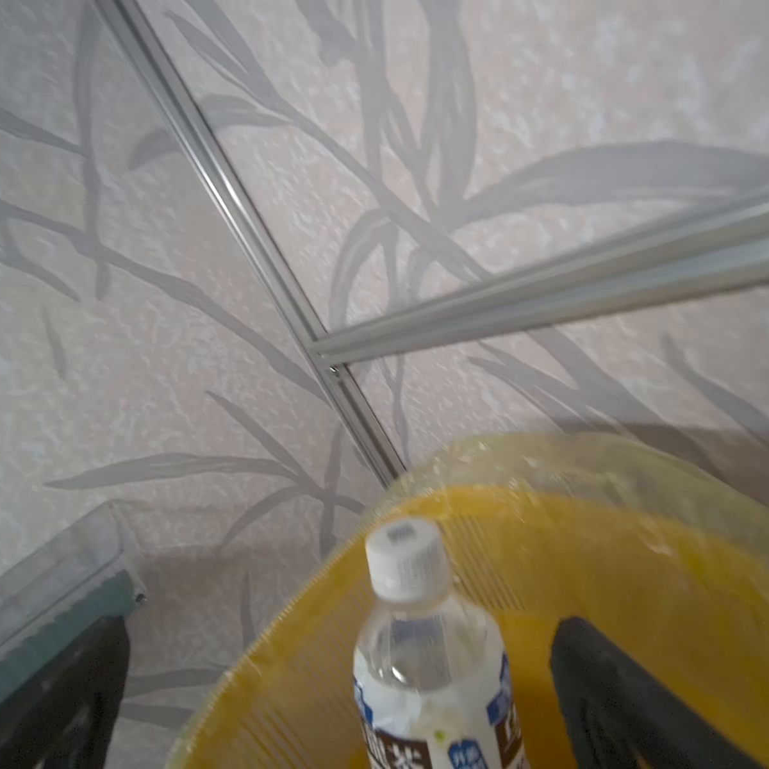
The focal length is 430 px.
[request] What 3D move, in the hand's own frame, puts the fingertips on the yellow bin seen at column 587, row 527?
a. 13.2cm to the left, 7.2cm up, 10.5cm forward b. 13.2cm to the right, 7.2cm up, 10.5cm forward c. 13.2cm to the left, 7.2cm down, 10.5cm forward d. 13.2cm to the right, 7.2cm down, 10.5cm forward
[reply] d
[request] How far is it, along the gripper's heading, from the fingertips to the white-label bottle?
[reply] 2.0cm.
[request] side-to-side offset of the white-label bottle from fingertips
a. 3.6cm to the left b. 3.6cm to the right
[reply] b
